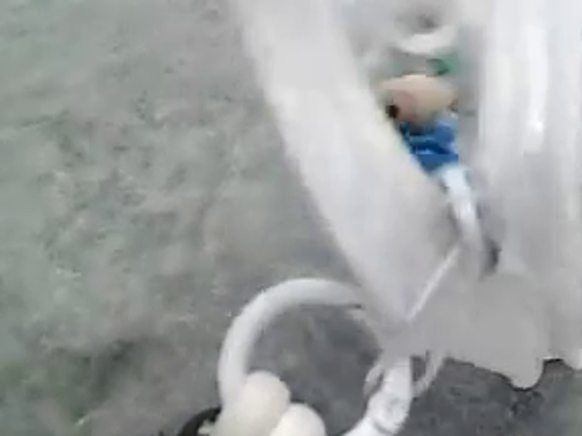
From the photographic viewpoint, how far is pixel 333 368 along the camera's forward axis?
234mm

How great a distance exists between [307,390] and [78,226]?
7.3cm

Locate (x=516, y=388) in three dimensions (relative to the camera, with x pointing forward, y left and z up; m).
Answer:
(0.246, -0.061, -0.046)

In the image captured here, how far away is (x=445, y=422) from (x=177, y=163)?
102 millimetres

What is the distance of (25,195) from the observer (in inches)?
9.36

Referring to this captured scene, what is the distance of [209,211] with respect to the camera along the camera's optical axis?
251 mm

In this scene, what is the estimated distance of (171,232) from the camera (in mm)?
244

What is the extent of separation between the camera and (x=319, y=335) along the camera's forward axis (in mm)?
237

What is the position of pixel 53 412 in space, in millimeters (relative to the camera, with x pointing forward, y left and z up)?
(208, 55, -45)

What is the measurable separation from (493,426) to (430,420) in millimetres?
18

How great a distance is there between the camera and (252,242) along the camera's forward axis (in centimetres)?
24.9

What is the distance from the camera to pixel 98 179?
24.7 cm

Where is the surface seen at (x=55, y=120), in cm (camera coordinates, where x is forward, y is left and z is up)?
(25.3, 6.5, 2.7)

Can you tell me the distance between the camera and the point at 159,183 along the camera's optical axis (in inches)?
9.90

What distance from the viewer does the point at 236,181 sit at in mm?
259
